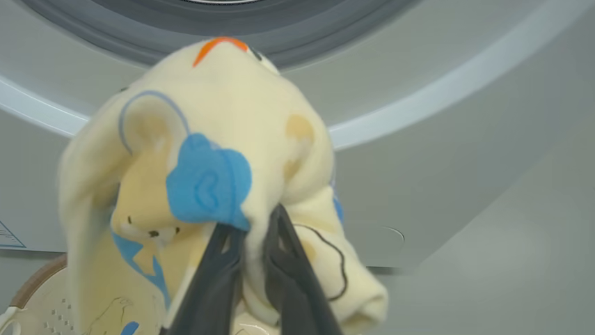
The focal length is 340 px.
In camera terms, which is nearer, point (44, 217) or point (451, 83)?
point (451, 83)

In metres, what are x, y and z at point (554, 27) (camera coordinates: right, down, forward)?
(0.147, -0.081, 0.210)

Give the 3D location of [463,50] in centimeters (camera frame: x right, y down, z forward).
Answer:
(10.4, -7.4, 22.8)

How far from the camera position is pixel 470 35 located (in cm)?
22.1

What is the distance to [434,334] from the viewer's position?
0.462 m

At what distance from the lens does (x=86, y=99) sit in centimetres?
23.4

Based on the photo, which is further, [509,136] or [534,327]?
[534,327]

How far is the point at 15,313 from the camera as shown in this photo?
0.250 m

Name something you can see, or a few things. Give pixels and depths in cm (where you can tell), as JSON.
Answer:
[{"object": "held clothes", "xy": [227, 113]}, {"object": "washing machine", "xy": [506, 72], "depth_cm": 22.8}]

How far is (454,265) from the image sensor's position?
0.535 metres

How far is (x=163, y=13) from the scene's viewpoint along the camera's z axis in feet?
0.699

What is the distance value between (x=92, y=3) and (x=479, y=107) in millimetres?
259

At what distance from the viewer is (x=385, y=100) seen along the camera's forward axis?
25.6 centimetres

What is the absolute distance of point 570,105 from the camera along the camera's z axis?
25.1 centimetres

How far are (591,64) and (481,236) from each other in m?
0.413

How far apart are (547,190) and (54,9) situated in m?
0.801

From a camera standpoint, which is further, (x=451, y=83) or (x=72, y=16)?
(x=451, y=83)

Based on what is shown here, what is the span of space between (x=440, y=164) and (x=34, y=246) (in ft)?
1.473
